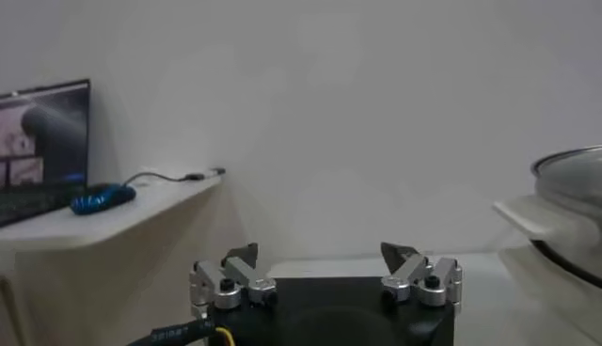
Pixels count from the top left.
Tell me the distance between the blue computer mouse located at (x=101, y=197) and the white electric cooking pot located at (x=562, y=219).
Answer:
0.527 m
